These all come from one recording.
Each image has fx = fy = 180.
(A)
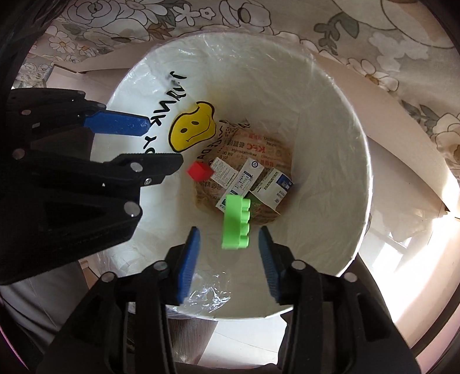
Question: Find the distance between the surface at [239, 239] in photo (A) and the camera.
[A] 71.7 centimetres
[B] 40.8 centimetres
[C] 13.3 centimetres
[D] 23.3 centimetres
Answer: C

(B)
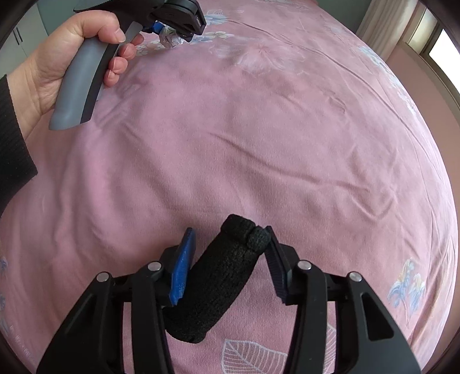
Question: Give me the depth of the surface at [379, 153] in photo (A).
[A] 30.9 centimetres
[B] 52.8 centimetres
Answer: A

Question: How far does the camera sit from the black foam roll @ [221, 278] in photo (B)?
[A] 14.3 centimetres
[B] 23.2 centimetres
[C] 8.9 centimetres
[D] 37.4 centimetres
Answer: C

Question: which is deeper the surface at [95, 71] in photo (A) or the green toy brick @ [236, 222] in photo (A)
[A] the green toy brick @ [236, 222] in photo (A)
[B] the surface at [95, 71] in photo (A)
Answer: B

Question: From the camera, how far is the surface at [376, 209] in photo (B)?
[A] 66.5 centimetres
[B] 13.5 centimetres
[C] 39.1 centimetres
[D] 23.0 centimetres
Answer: B

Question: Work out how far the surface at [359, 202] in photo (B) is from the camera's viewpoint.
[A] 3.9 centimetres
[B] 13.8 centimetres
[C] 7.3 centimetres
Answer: B

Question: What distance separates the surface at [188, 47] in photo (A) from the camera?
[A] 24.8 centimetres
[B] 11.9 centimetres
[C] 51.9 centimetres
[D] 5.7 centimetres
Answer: B

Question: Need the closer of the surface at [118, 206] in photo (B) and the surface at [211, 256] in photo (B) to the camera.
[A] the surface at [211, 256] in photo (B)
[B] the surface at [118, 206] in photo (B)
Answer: A

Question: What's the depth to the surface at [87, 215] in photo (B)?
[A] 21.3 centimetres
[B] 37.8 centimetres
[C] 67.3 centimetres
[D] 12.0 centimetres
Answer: D

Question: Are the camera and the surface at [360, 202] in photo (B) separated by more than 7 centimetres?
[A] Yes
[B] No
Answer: A

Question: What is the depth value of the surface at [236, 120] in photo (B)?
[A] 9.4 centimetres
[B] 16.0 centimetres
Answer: B

